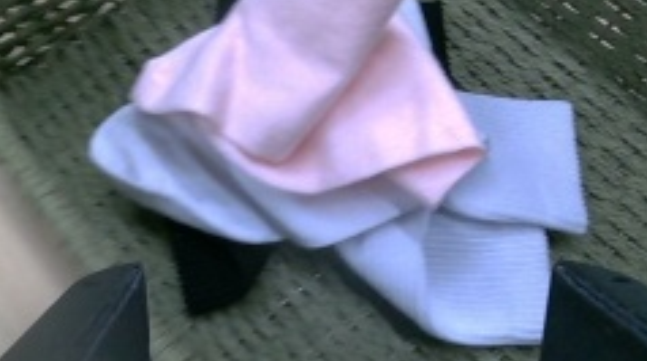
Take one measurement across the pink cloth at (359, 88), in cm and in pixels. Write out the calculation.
Real size ≈ 10.9 cm
Edge pixels: (232, 12), (476, 159)
Apparent size = sqrt((476 - 232)^2 + (159 - 12)^2) = 285 px
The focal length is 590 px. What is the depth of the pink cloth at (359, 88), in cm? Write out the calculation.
Depth = focal length * real size / apparent size = 590 * 10.9 / 285 = 22.6 cm
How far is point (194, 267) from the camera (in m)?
0.260
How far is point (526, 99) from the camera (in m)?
0.291
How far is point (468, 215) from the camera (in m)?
0.253
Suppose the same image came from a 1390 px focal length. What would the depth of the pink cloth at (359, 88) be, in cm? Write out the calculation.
Depth = focal length * real size / apparent size = 1390 * 10.9 / 285 = 53.2 cm
